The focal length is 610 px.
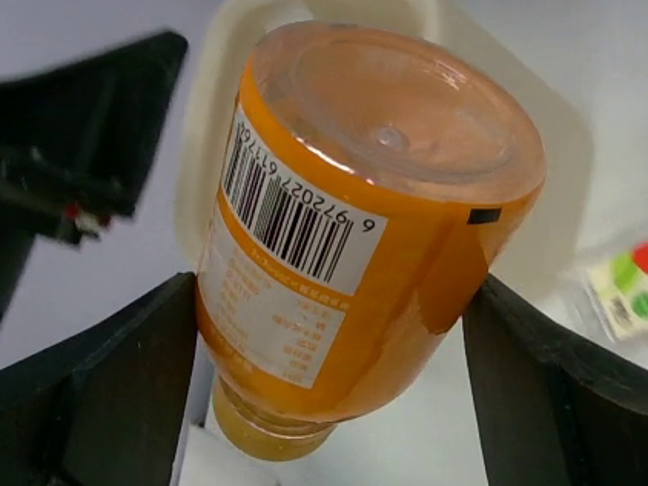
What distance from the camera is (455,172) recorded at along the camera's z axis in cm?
10.3

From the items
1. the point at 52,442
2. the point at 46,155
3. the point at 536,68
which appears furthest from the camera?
the point at 536,68

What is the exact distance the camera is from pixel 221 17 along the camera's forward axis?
1.372 feet

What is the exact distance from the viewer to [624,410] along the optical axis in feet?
0.212

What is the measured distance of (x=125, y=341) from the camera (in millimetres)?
101

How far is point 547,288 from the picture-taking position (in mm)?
504

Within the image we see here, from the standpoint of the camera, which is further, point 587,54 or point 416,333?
point 587,54

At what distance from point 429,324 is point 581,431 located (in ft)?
0.161

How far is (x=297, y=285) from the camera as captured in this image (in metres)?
0.109

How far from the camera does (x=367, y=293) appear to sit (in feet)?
0.350

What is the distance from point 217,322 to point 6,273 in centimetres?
17.0

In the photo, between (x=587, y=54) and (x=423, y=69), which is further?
(x=587, y=54)

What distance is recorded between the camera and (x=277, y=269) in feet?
0.356

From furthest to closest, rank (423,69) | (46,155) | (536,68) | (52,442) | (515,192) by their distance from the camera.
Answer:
(536,68) → (46,155) → (423,69) → (515,192) → (52,442)

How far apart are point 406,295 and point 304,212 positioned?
0.080 feet

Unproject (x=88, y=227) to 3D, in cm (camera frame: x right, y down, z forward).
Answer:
(-9.7, -0.7, 25.4)

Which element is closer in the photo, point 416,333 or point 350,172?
point 350,172

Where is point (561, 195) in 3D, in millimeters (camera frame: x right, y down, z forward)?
(192, -38, 480)

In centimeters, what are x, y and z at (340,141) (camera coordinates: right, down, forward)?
(0.3, -1.6, 9.7)

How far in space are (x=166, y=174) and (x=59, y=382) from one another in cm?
68.6

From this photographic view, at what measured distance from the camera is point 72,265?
689mm

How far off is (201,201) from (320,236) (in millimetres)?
351

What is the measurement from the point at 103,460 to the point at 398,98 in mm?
80
